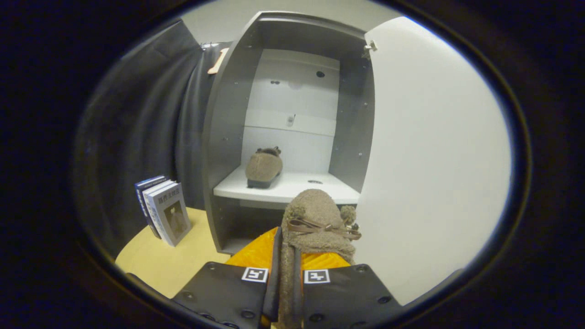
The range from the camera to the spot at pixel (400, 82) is 0.194 meters.
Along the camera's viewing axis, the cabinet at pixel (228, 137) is 0.354 meters out.
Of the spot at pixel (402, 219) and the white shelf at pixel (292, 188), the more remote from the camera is the white shelf at pixel (292, 188).
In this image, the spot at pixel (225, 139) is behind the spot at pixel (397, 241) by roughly 0.136 meters.
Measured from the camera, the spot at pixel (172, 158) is 0.681 meters away.
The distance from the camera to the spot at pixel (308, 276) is 0.061 meters.
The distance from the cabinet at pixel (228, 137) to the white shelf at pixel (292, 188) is 0.223 meters.
